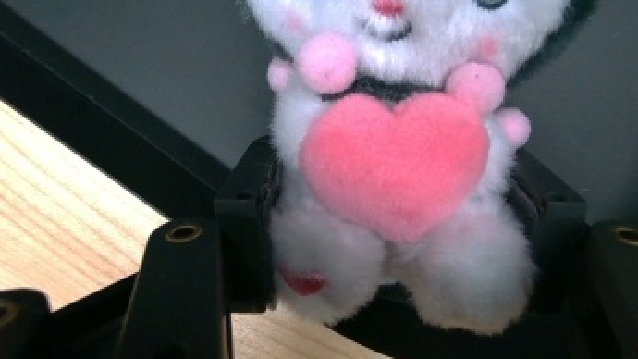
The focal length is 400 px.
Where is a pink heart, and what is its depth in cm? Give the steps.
Location: (391, 161)
Edges: (320, 117), (469, 192)
Span in the image = sqrt((469 - 320)**2 + (192 - 117)**2) = 167 px
Physical span ~ 2.6 cm
Depth = focal length * physical span / span in the image = 400 * 2.6 / 167 = 6.2 cm
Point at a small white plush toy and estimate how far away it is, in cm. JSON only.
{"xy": [405, 13], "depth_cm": 5.6}
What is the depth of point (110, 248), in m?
0.127
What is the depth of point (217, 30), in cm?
12.1
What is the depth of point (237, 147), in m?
0.124
